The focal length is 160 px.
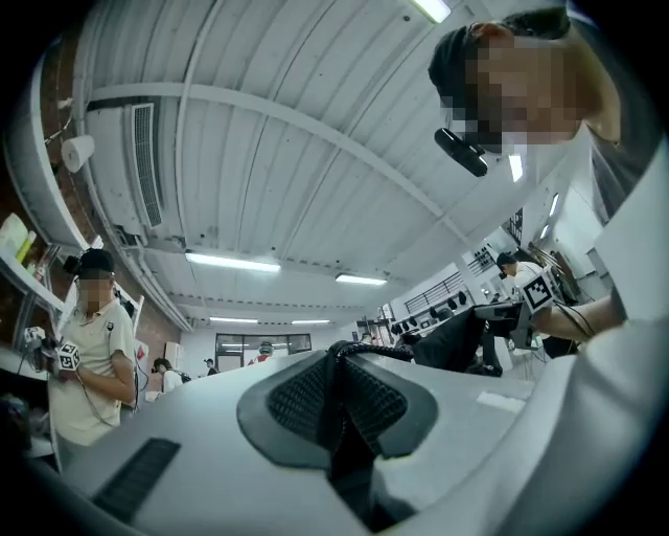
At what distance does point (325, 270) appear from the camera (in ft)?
9.777

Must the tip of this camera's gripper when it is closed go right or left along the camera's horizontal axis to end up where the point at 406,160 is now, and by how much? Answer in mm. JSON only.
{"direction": "right", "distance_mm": 811}

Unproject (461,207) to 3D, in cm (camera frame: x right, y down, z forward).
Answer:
(222.7, -106.6, 222.2)

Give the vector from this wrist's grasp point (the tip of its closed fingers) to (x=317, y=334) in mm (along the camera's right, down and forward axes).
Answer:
(-637, 2461, 5675)

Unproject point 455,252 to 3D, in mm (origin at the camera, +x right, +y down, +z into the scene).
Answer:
(2962, -392, 3302)

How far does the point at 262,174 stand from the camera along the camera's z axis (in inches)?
54.84

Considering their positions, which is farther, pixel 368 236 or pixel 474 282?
pixel 474 282

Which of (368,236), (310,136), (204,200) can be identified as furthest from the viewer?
(368,236)

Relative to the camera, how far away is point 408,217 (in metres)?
2.291

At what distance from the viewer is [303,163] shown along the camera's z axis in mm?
1402

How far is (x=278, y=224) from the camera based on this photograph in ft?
6.506

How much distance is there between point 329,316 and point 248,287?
9.899 ft

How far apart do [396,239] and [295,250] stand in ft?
5.843

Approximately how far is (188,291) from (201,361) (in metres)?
2.624

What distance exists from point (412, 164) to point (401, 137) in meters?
0.379

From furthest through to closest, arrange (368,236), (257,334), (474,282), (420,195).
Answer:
(257,334)
(474,282)
(368,236)
(420,195)

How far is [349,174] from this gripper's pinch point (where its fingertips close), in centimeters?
184.3

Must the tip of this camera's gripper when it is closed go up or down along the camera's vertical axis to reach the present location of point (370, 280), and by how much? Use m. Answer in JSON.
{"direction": "down", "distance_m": 0.160}

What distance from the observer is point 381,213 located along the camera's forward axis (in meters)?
2.144

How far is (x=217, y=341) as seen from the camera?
4.299 meters

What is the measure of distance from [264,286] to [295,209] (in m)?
2.027

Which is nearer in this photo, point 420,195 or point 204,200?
point 204,200

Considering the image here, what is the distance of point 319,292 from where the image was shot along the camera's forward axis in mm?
3953

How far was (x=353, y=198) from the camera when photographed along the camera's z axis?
1868 mm

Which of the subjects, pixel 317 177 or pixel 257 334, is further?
pixel 257 334

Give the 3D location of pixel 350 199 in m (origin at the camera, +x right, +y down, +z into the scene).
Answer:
(0.212, -0.867, 1.874)

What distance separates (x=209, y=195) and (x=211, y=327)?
4915 mm
